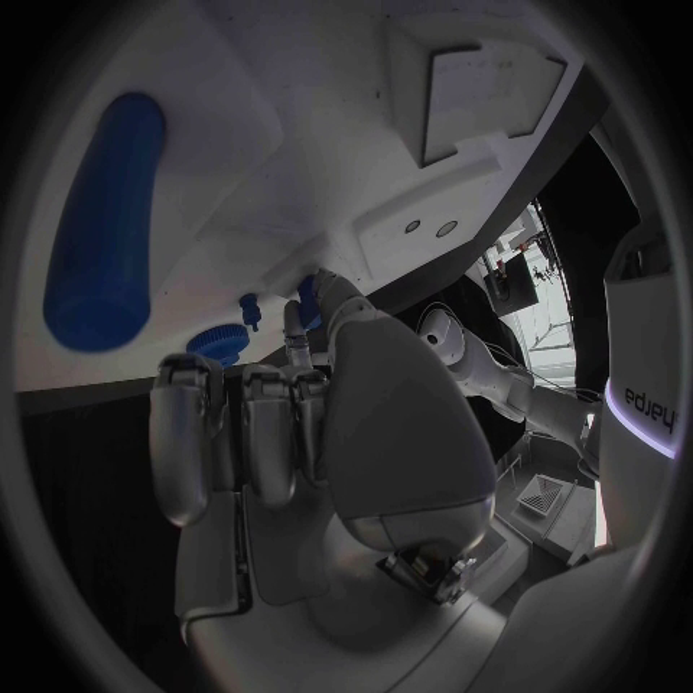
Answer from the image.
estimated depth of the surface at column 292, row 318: 144 millimeters.
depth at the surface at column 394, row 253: 167 millimeters.
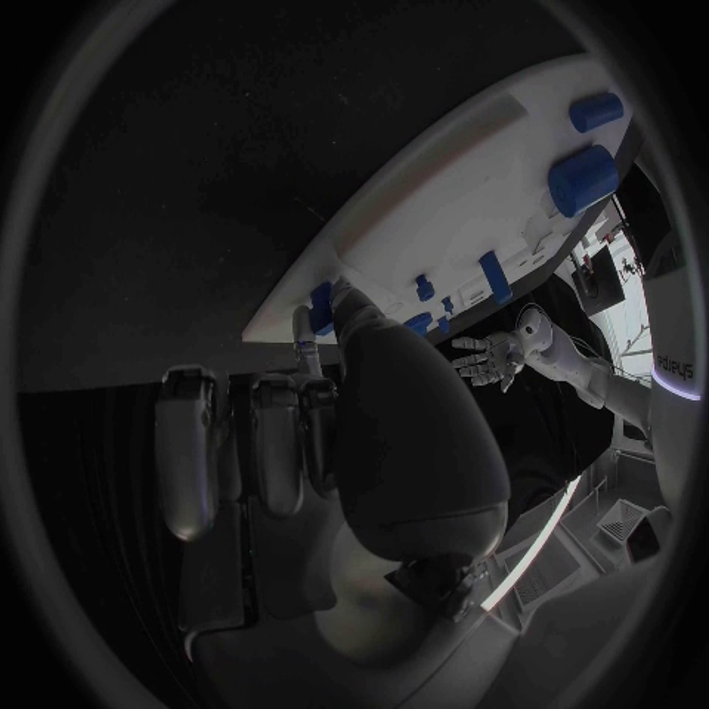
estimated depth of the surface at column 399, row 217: 84 millimeters.
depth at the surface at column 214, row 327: 142 millimeters.
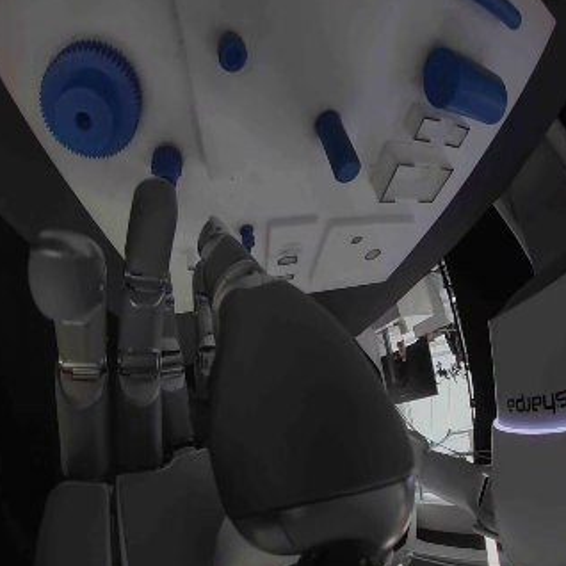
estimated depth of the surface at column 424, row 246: 344 millimeters.
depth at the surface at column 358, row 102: 139 millimeters.
